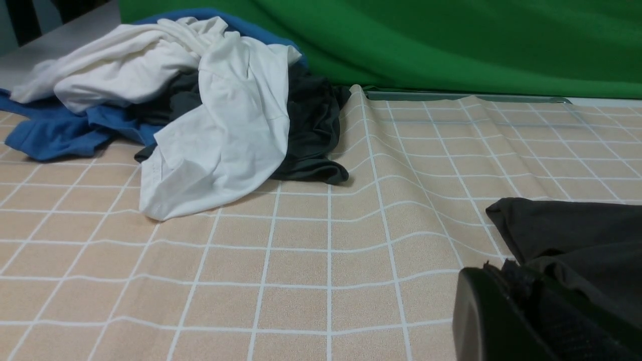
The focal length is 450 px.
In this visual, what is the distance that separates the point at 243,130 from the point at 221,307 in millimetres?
185

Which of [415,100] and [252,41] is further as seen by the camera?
[415,100]

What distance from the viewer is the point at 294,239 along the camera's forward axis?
1.192 ft

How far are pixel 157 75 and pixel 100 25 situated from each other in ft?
1.690

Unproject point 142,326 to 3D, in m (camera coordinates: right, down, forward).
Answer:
(-0.115, 0.089, 0.288)

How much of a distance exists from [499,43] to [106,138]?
514 millimetres

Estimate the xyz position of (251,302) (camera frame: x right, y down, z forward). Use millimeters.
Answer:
(-49, 79, 307)

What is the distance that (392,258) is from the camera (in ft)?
1.138

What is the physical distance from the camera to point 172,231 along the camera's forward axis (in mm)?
367

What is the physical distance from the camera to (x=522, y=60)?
636mm

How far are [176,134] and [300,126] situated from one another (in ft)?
0.432

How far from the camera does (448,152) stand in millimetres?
492

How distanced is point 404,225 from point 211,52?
268 millimetres

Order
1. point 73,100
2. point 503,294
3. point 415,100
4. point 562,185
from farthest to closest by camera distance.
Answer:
point 415,100 > point 73,100 > point 562,185 > point 503,294

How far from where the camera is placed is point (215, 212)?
15.36 inches

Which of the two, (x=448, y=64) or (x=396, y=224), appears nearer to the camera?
(x=396, y=224)

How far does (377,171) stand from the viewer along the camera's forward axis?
0.427 m

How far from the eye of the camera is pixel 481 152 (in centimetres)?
49.2

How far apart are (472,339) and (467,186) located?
350 mm

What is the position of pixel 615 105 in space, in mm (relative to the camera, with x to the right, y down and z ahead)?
(400, -111, 622)

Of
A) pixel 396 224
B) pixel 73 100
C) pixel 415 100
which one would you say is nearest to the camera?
pixel 396 224

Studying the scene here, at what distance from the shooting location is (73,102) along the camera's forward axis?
0.504 metres

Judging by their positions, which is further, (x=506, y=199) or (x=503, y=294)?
(x=506, y=199)
